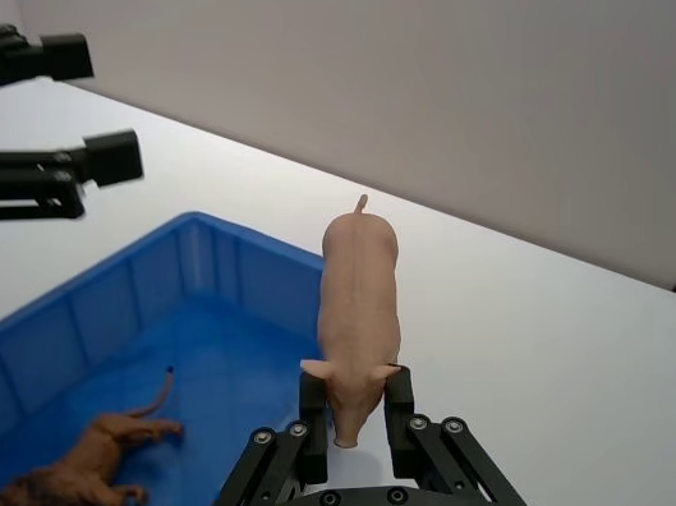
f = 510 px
Prompt: For the pig at [358, 294] and the white table at [547, 332], which is farther from the camera?
Response: the white table

Prompt: In this picture, how far from the camera is the box floor at [217, 382]? Roughly is fine. Spell it out.
Response: thirty-four centimetres

Prompt: What's the range from the camera to pixel [355, 196]? Roughly is fine. Spell it out.
Response: fifty-nine centimetres

Prompt: Please identify which of pixel [582, 157] and pixel [298, 46] is nearest the camera.
Response: pixel [582, 157]

Prompt: Is pixel [142, 150] located more distant from the camera compared to pixel [160, 201]?
Response: yes

Prompt: What is the distance between the camera and pixel [299, 159]? Roughly is fine. Spell it out.
Response: sixty-six centimetres

Prompt: Find the distance between pixel [615, 452] and the camera. Roughly is fine. Spell it out.
Response: thirty-three centimetres

